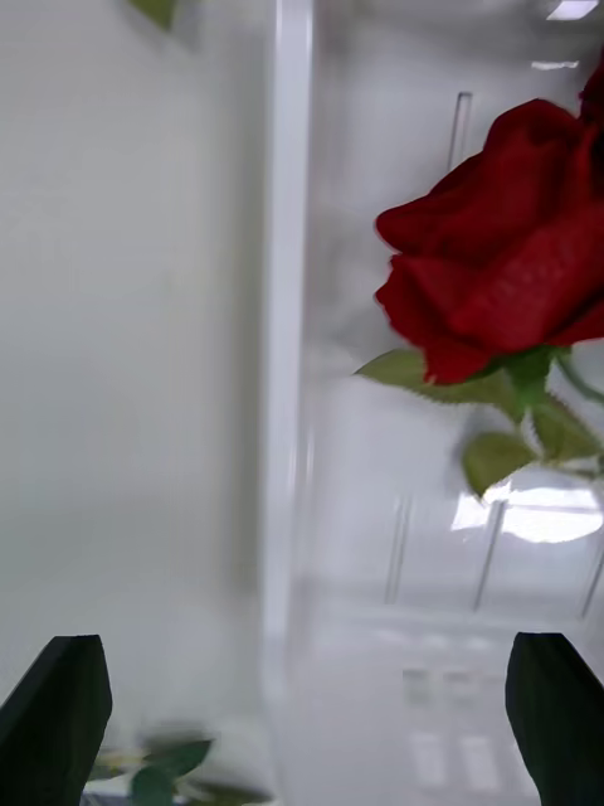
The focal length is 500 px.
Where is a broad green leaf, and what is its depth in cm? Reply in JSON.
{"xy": [487, 460], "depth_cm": 24.2}
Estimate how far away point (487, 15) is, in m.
0.18
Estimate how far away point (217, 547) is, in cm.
28.1
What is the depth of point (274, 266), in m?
0.18
